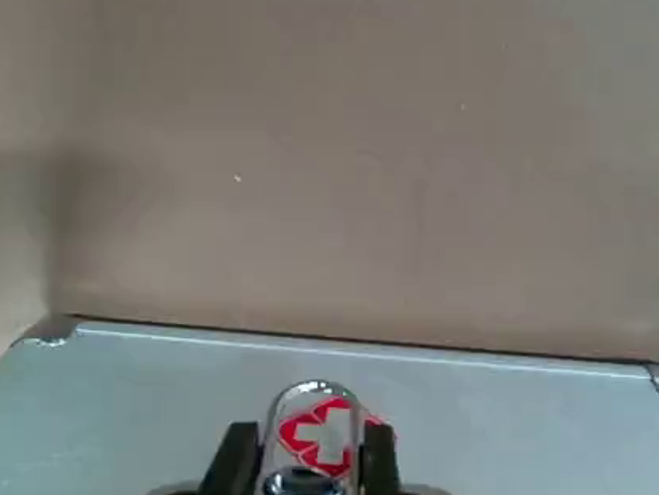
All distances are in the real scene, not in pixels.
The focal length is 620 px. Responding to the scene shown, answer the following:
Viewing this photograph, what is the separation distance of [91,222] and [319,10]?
0.11 meters

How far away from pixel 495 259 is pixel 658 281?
0.180 ft

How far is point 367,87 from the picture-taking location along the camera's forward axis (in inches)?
7.51

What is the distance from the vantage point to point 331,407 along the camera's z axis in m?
0.17

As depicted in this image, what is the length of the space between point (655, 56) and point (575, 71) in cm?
2.2

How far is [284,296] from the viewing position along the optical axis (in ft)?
0.75

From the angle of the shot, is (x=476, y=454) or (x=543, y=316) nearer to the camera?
(x=476, y=454)

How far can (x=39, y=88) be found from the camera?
207 mm

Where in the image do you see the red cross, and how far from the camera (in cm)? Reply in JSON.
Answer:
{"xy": [319, 433], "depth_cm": 16.4}

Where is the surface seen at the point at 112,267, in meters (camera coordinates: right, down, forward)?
(-0.081, 0.008, 0.234)

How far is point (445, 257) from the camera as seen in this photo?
21.2 cm

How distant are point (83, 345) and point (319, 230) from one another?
0.312 ft

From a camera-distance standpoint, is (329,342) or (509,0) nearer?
(509,0)

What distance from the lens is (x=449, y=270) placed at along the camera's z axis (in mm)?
215

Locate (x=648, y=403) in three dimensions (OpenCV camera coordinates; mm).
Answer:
(105, 51, 198)

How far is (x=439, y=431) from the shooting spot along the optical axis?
0.19 m

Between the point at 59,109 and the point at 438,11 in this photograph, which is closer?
the point at 438,11

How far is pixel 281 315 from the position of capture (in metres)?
0.23
